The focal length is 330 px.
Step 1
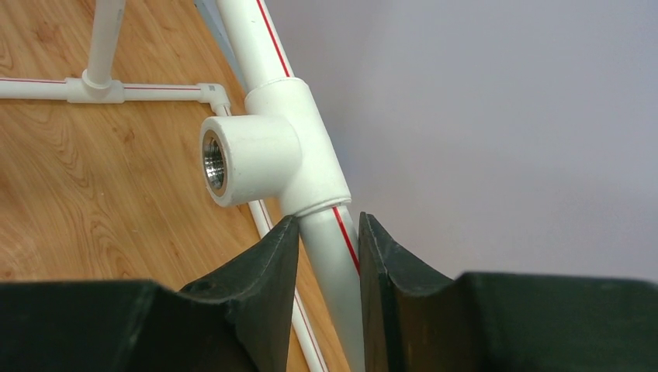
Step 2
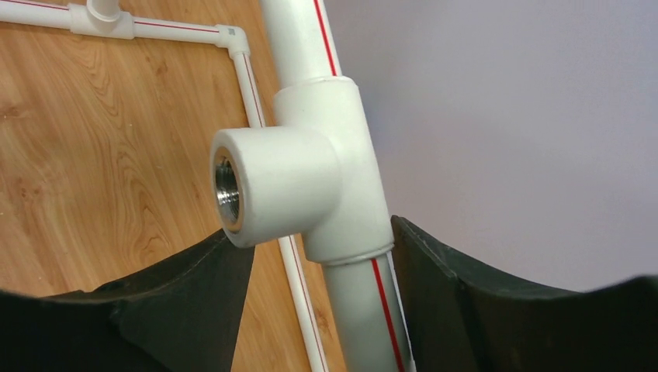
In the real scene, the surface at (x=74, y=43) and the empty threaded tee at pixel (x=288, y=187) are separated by 47.4 cm, point to point.
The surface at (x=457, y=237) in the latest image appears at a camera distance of 53.0 cm.
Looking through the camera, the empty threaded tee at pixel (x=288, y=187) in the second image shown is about 10.0 cm away.
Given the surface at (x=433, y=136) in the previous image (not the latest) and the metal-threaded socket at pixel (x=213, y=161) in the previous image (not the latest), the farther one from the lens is the surface at (x=433, y=136) in the previous image (not the latest).
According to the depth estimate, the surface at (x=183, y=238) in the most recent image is 44.9 cm from the camera.
